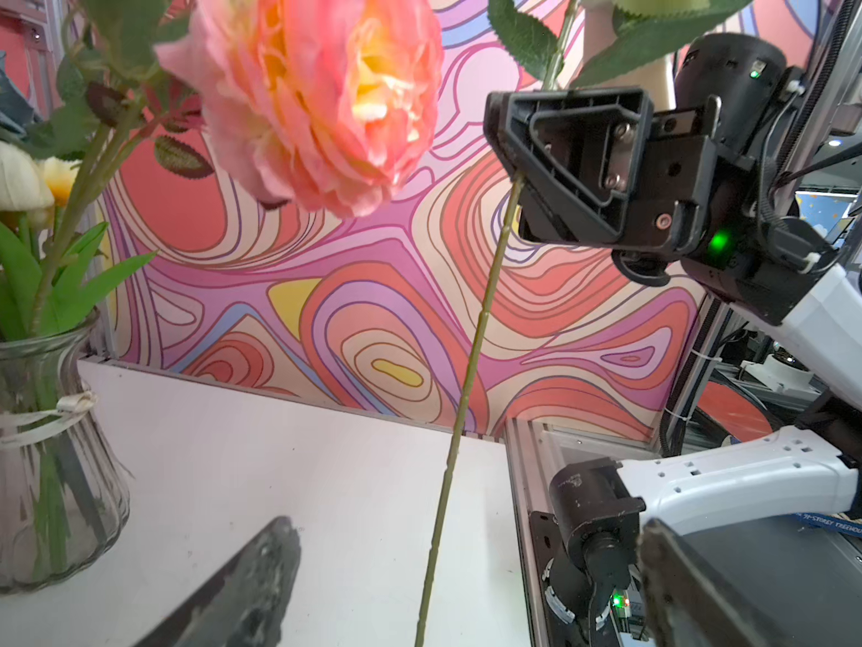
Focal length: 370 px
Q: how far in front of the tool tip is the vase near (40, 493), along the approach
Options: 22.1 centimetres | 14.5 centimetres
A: 14.5 centimetres
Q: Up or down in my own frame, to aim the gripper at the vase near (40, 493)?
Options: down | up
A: down
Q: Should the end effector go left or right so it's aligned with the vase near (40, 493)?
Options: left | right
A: left
